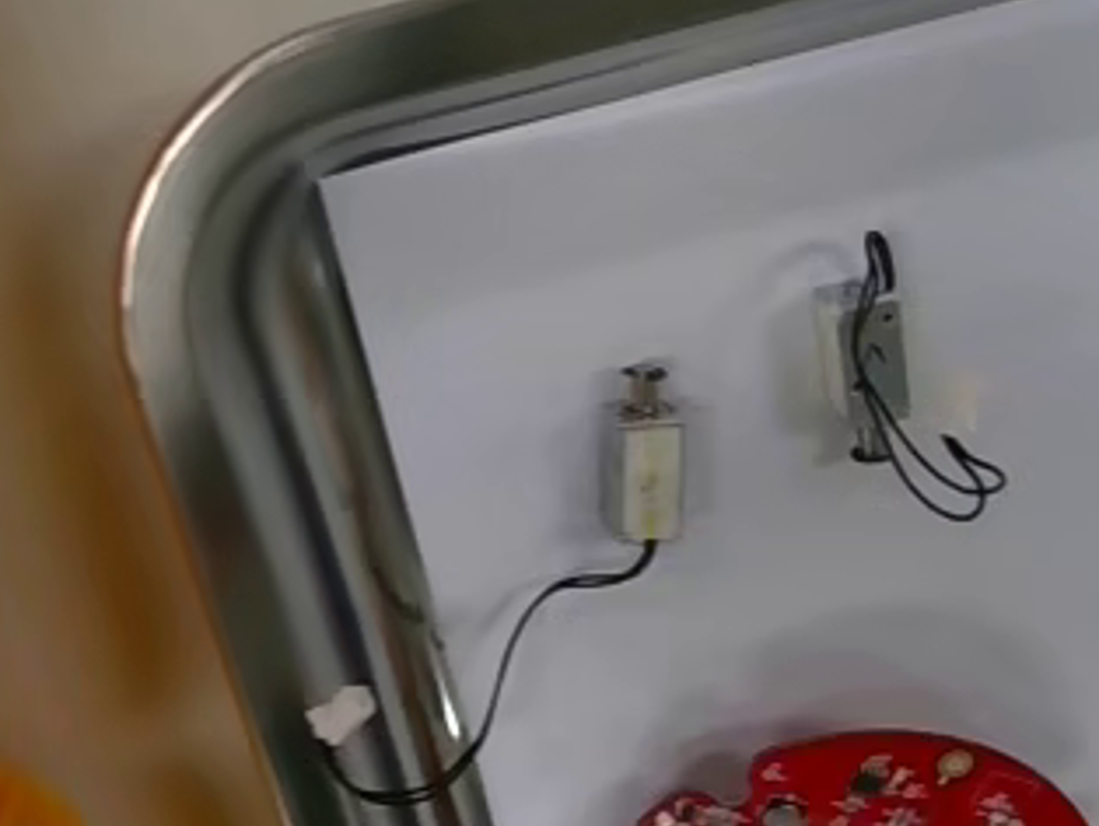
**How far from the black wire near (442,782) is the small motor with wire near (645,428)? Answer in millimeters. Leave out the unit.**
70

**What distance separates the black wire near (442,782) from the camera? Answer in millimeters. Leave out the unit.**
230

